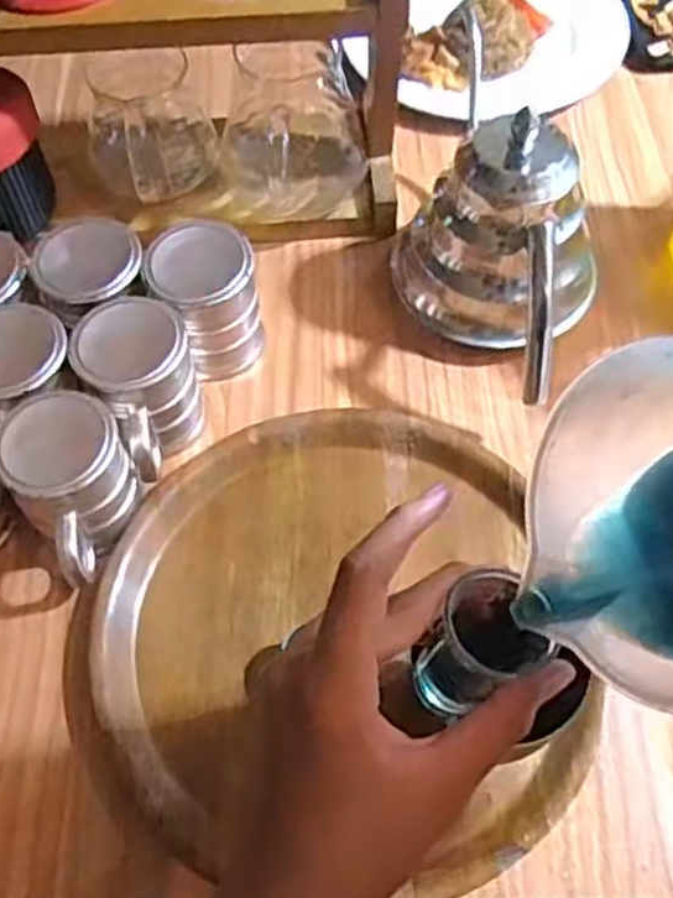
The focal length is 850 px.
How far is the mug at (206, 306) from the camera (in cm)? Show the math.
Edges: (202, 219), (203, 379)
True size ≈ 11.1 cm
Apparent size = √((203 - 202)² + (379 - 219)²) = 160 px
Distance = focal length · true size / apparent size = 850 · 11.1 / 160 = 59.0 cm
